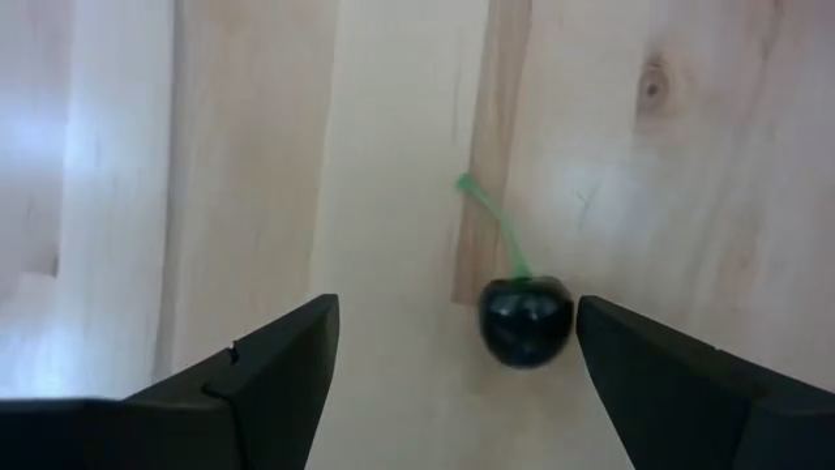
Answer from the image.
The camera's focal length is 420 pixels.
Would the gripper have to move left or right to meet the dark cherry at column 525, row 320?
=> Measured against the claw, the dark cherry at column 525, row 320 lies right.
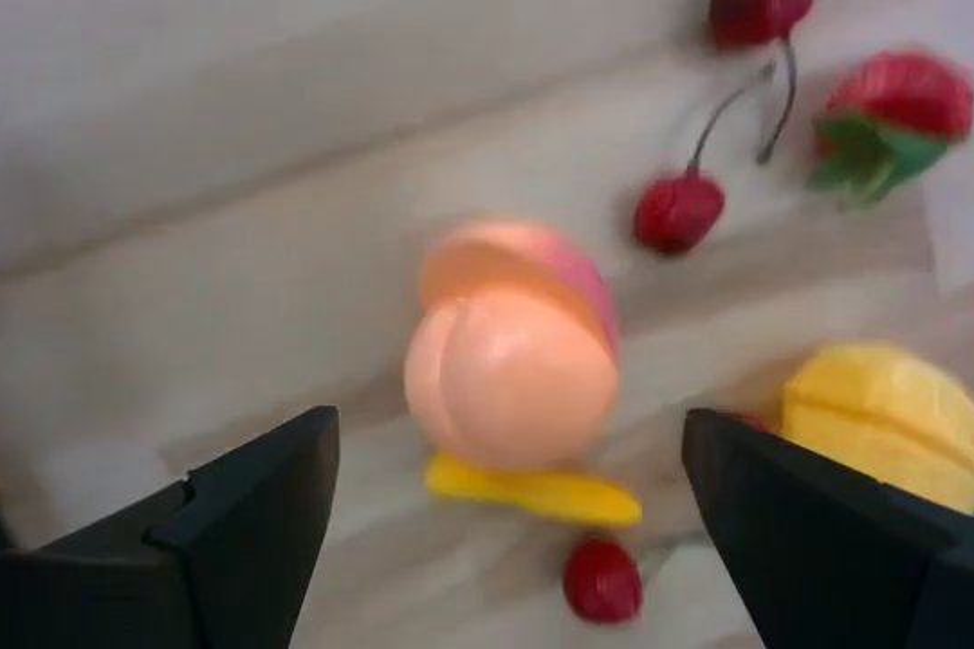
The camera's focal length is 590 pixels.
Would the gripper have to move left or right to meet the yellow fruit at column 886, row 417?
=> Measured against the claw, the yellow fruit at column 886, row 417 lies right.
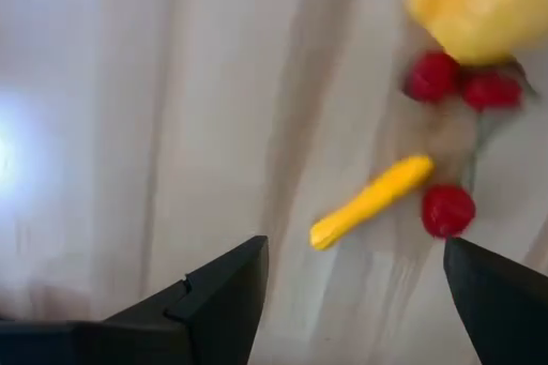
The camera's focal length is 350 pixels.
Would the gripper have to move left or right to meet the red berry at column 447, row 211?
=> Measured against the claw, the red berry at column 447, row 211 lies right.
